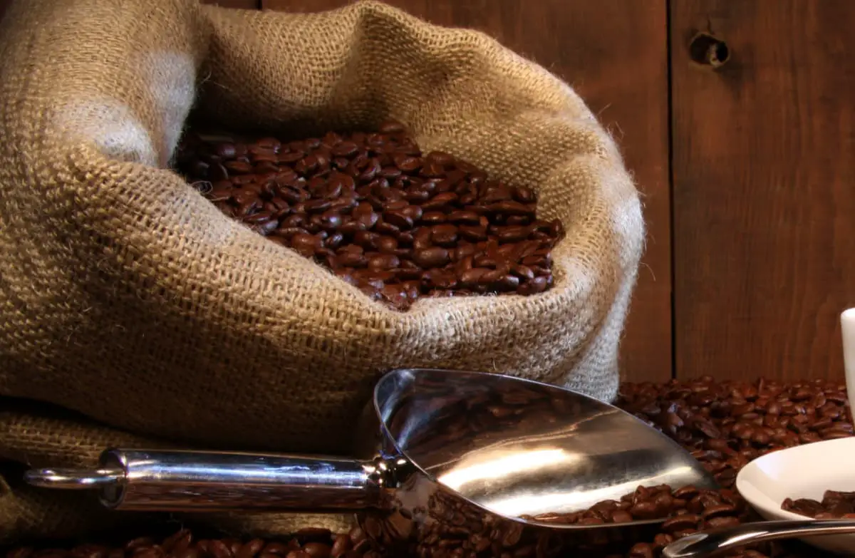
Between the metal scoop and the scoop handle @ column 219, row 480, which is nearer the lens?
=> The scoop handle is closer to the camera.
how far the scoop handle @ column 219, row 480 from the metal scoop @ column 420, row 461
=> It's about 9.6 centimetres.
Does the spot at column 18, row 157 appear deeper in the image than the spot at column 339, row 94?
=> No
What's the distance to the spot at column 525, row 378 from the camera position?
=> Its depth is about 52.9 centimetres.
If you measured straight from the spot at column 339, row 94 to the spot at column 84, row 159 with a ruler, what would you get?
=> roughly 21.1 centimetres
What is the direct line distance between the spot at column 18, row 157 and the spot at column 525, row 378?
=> About 19.5 centimetres, straight-line.
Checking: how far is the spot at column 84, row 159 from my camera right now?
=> The camera is 46.0 centimetres from the spot at column 84, row 159.
